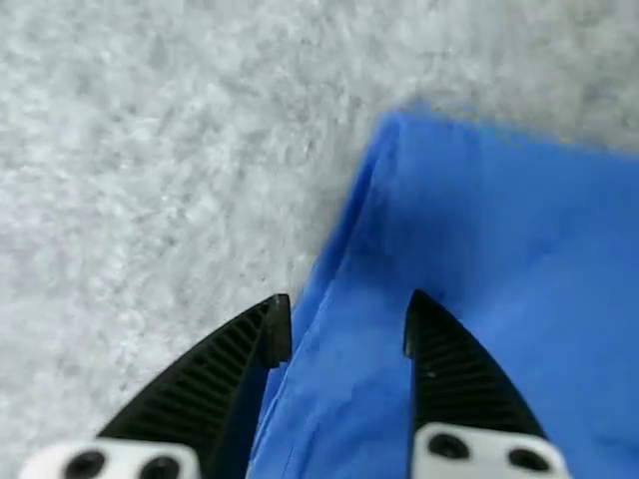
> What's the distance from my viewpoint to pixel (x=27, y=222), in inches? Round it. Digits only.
5
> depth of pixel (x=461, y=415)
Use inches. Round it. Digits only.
3
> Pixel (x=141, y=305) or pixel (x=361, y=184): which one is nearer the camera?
pixel (x=361, y=184)
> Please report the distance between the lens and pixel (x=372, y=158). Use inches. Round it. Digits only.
5
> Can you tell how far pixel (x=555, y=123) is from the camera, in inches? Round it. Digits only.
5
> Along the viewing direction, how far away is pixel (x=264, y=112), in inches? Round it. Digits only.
4
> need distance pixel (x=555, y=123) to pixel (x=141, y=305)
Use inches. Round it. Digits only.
5
